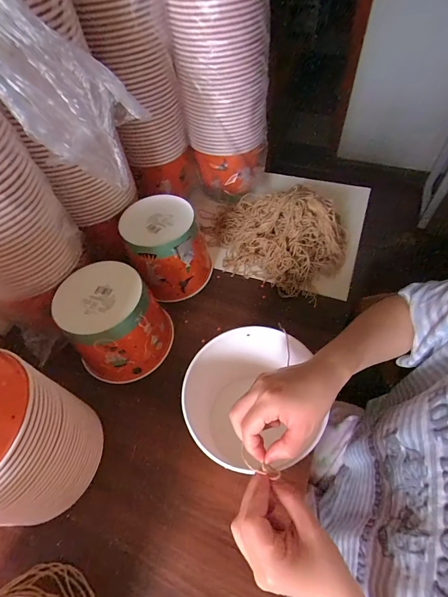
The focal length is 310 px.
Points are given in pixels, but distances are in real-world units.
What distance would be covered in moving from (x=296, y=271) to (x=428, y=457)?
1.192 ft

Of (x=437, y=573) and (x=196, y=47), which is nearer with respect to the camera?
(x=437, y=573)

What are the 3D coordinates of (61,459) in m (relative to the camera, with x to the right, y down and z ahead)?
(-0.193, 0.191, 0.373)

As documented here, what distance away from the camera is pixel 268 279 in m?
0.621

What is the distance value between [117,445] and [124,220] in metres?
0.356

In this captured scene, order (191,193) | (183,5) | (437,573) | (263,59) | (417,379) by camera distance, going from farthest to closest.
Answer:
(191,193) → (263,59) → (183,5) → (417,379) → (437,573)

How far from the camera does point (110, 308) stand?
45.3cm

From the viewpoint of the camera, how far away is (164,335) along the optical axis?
0.520 metres

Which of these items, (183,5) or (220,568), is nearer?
(220,568)

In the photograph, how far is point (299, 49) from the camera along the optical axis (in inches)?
21.14

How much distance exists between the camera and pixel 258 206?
0.672 m

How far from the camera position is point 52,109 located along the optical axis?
0.340 metres

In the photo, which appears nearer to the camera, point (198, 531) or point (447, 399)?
point (447, 399)

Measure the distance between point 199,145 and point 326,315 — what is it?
43.6cm

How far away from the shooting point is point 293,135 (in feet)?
2.632

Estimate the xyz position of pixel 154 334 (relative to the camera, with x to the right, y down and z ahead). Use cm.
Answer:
(-10.9, 5.7, 49.6)

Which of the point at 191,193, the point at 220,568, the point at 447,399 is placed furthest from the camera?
the point at 191,193

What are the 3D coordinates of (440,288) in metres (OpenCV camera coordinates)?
(0.256, -0.012, 0.370)

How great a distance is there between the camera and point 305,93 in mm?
639

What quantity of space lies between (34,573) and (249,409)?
1.161 feet

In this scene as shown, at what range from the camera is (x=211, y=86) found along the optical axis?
0.554 meters

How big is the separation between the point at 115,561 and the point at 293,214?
0.602m

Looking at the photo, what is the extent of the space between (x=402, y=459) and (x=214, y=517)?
0.240m
